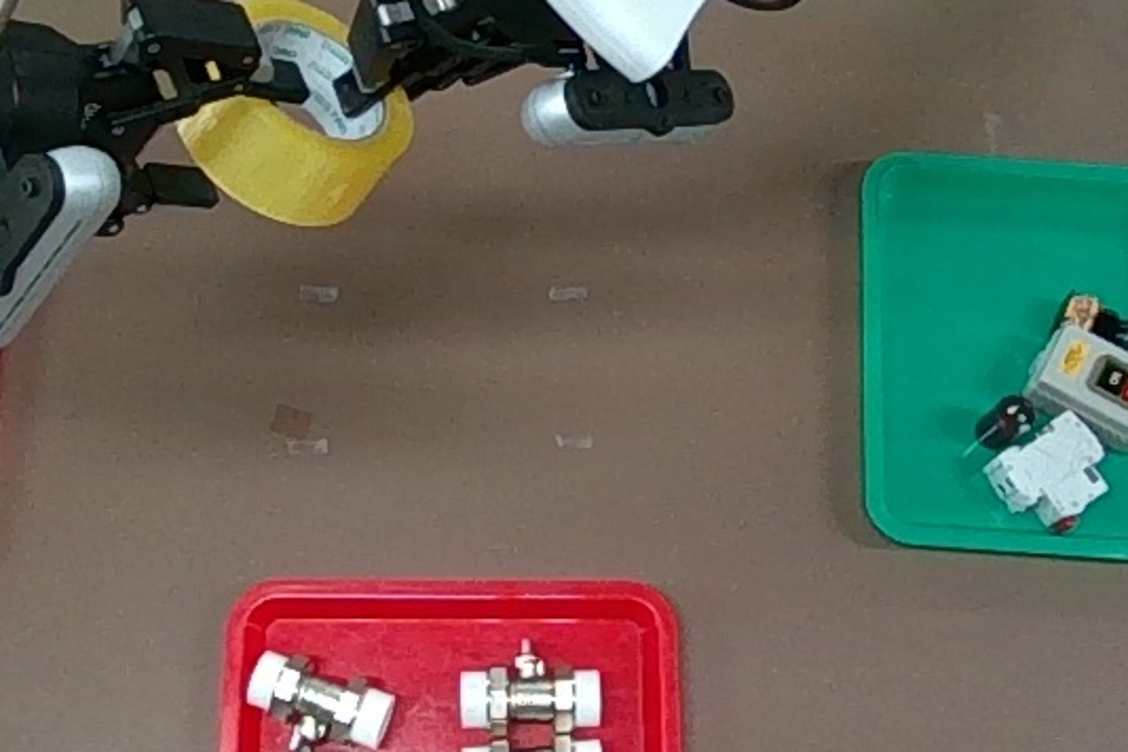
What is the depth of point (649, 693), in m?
1.028
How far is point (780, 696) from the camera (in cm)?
104.1
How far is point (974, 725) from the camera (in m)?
1.031
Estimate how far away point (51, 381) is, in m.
1.122
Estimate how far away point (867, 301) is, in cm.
112.6
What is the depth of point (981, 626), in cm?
105.7
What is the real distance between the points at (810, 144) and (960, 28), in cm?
18.3
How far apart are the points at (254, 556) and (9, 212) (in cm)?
59.1
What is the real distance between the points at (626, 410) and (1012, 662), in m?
0.352
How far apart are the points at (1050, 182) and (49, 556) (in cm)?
87.4
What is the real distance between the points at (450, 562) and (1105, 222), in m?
0.622
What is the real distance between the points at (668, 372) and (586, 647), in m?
0.234
